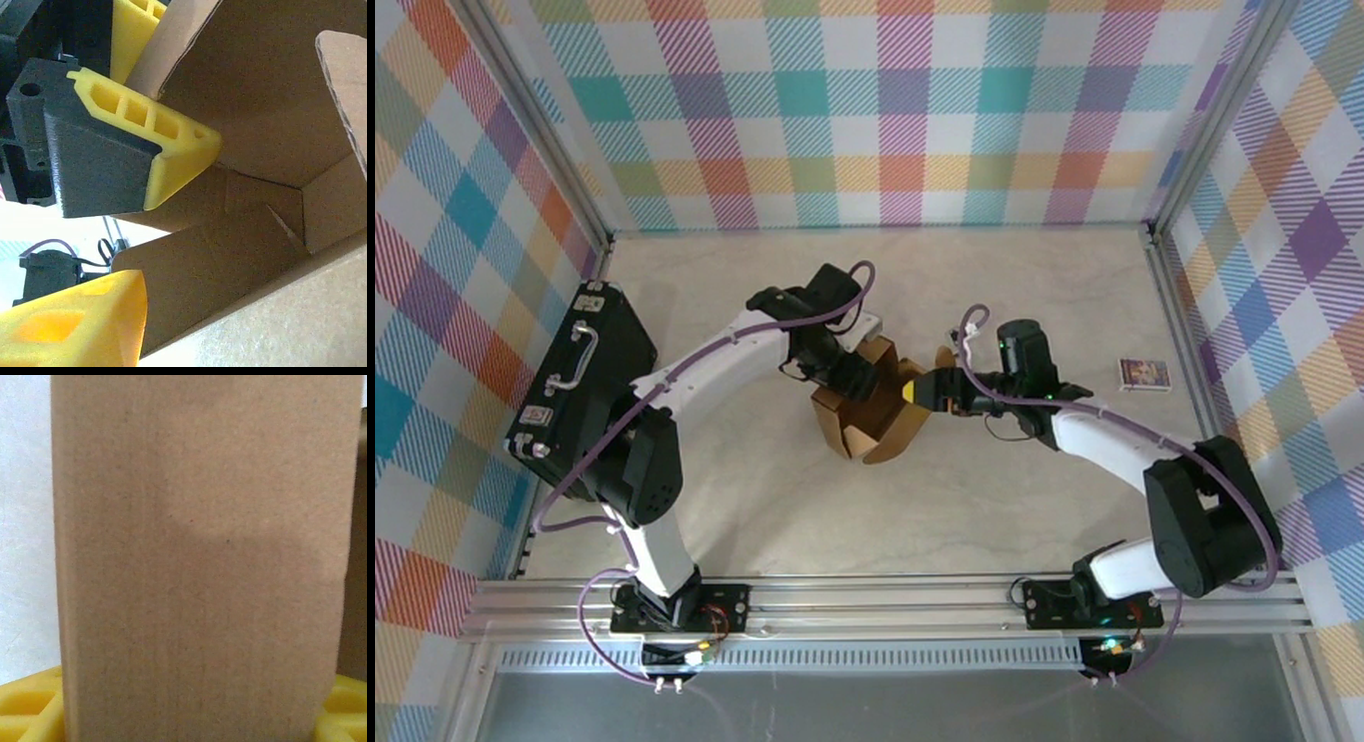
**Question:** From what the wrist cam shows, up or down to be dead-on the box near [310, 95]?
**Answer:** up

**Question:** Give the lateral move that would center the gripper on the box near [310, 95].
**Answer:** right by 1.5 inches

**Question:** Along the approach direction, how far must the gripper still advance to reach the box near [310, 95]?
**Answer:** 4.3 inches

